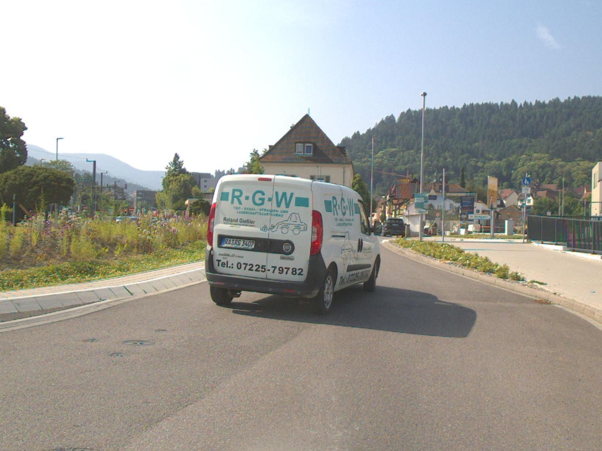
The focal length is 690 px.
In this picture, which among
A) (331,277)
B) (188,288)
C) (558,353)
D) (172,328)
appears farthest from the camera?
(188,288)

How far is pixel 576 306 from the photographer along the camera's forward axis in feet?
38.2

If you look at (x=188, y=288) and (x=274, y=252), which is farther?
(x=188, y=288)

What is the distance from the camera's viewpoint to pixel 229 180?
30.7 feet

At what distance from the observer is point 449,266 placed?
18.4m

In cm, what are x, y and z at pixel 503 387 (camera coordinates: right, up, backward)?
(181, -138, -622)

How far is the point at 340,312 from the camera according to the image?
9996mm

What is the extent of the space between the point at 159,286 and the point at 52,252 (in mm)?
4472

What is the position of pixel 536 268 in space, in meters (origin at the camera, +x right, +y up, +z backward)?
(6.35, -1.11, -18.79)

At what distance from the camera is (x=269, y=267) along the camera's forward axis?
914cm

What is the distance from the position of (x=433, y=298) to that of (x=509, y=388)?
5.73 metres

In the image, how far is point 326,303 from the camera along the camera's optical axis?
9.50 meters

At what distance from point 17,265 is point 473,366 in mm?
9550

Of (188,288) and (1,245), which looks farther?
(1,245)

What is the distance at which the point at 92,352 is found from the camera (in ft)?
23.1

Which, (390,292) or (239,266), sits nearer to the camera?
(239,266)

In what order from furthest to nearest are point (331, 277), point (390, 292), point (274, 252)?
point (390, 292), point (331, 277), point (274, 252)

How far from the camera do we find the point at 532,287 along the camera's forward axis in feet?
44.4

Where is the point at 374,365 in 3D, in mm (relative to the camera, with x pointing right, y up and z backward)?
(724, -1320, -6874)

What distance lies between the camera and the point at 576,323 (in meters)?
9.97

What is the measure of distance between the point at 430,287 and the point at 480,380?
7.15 metres

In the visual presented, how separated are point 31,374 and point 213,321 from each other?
3.03m

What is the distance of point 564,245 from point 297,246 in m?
21.7
